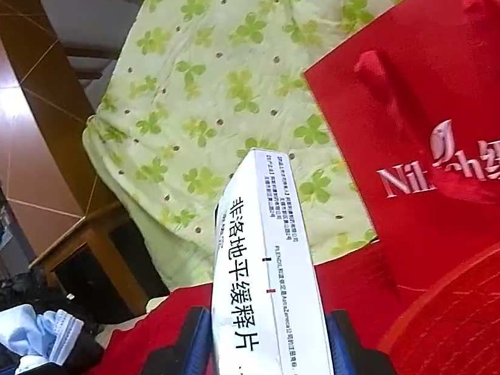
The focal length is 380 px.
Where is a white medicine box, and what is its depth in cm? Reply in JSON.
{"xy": [264, 324], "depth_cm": 10.7}
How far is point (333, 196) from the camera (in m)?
1.003
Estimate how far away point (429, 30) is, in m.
0.251
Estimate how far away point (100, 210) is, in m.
1.236
